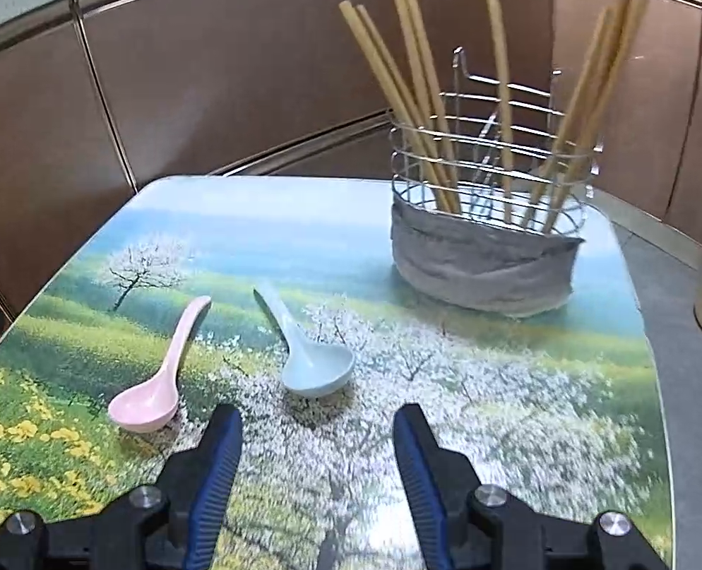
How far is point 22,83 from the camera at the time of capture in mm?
379

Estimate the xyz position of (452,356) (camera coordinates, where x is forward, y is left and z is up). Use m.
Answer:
(0.298, -0.072, -0.050)

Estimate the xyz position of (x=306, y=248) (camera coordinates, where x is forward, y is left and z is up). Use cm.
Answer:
(40.9, 4.2, 3.4)

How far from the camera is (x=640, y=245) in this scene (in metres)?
1.079

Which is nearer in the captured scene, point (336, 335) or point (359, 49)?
point (336, 335)

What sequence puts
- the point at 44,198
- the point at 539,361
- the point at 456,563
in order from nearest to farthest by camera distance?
the point at 456,563 → the point at 539,361 → the point at 44,198

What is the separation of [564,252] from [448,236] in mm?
82

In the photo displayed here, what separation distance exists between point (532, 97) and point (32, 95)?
3.887ft

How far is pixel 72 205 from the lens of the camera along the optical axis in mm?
505

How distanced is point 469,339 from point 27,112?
56.5cm

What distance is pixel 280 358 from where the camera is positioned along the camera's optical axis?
31.0 centimetres

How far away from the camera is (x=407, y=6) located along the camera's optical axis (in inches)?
10.81

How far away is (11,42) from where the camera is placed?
0.341 metres

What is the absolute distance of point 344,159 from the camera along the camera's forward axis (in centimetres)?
77.7

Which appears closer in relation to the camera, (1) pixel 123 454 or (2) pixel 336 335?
(1) pixel 123 454

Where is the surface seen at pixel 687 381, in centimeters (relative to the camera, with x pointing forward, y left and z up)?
(73.0, -75.3, -20.3)

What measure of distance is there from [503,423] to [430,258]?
0.124 metres

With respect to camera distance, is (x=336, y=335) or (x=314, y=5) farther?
(x=314, y=5)

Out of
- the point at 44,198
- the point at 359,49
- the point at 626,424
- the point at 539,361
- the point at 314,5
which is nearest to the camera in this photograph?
the point at 626,424

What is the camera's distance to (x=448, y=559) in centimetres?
6.4

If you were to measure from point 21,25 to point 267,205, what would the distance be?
1.316 feet

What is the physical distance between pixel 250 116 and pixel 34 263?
0.394 metres

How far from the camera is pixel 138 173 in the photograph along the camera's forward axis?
551 mm
